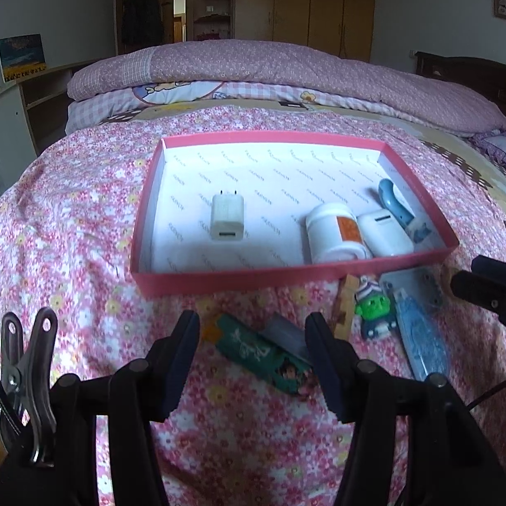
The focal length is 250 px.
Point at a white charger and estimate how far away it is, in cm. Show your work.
Pixel: (227, 209)
Endpoints: (211, 215), (243, 215)
Apparent size = 243 − 211 = 32 px
True size ≈ 2.4 cm
Depth = focal length × true size ÷ apparent size = 250 × 2.4 ÷ 32 = 18.8 cm
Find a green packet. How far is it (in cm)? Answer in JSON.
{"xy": [239, 343], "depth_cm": 14.7}
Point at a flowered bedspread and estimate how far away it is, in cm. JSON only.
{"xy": [239, 441], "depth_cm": 11.8}
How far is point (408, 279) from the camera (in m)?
0.183
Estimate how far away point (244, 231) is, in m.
0.207
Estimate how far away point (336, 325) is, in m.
0.150
